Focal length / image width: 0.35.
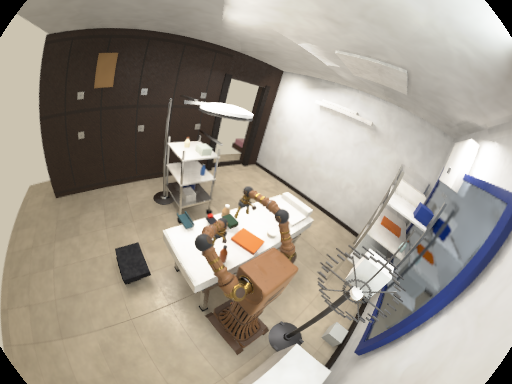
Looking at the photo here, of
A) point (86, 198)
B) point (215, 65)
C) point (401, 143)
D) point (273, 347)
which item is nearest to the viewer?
point (273, 347)

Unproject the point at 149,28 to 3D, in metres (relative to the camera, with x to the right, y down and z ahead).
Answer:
(-1.713, -2.630, 1.665)

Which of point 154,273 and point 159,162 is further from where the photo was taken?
point 159,162

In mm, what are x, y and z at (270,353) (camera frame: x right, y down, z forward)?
(157, 1743, 1389)

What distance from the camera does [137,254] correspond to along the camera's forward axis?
1742 mm

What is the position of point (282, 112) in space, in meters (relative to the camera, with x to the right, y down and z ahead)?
(0.724, -2.172, 4.561)

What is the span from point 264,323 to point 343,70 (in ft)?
12.413

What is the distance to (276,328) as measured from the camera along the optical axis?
1.651 m

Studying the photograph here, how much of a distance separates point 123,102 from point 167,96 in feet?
2.806

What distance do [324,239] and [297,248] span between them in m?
0.763

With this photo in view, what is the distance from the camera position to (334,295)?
2.232 m

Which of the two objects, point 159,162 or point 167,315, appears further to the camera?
point 159,162

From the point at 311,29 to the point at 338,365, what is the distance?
11.482ft

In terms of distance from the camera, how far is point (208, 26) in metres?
1.712

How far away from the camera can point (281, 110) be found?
456.8 centimetres

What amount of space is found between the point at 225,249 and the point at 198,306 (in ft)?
3.148

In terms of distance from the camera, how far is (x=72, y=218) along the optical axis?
1865mm

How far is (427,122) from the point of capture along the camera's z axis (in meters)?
2.129

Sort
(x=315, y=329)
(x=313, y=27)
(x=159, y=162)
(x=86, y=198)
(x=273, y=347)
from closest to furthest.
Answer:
(x=313, y=27) → (x=273, y=347) → (x=315, y=329) → (x=86, y=198) → (x=159, y=162)

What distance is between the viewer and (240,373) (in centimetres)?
113.1

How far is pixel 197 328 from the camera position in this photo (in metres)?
1.463

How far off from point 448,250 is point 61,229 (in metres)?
4.739

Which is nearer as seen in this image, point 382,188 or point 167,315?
point 167,315
